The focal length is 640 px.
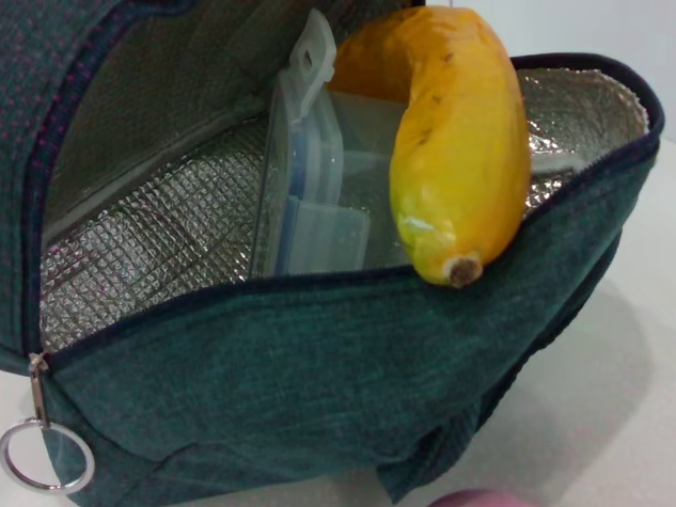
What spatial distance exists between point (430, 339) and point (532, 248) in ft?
0.12

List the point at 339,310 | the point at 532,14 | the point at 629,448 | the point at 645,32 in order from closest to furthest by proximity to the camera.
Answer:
the point at 339,310 < the point at 629,448 < the point at 645,32 < the point at 532,14

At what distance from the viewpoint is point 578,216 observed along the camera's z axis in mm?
176

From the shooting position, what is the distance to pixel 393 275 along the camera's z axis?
0.17 m

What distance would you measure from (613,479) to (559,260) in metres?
0.11

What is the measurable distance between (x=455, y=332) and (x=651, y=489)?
0.12 metres

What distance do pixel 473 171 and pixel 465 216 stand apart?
0.57 inches

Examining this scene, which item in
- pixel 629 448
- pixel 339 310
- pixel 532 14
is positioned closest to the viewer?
pixel 339 310

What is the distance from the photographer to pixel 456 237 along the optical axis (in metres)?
0.17

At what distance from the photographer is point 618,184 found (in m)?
0.18

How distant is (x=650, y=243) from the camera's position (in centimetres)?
35.7

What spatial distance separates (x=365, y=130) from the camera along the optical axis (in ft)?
0.79

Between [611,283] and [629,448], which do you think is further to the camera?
[611,283]

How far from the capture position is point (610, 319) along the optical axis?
1.027 ft

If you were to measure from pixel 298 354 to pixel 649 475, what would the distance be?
0.15 m

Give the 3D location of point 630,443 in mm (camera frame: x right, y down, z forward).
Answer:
(115, 75, 255)

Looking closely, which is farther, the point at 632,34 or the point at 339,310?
the point at 632,34

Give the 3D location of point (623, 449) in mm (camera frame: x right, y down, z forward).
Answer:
(111, 76, 253)

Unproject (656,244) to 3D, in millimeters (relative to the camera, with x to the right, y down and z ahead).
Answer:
(174, -5, 355)

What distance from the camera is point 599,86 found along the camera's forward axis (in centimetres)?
24.1

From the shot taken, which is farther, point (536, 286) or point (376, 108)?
point (376, 108)

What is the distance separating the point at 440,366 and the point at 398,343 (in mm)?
13

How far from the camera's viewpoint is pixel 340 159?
22.8 centimetres
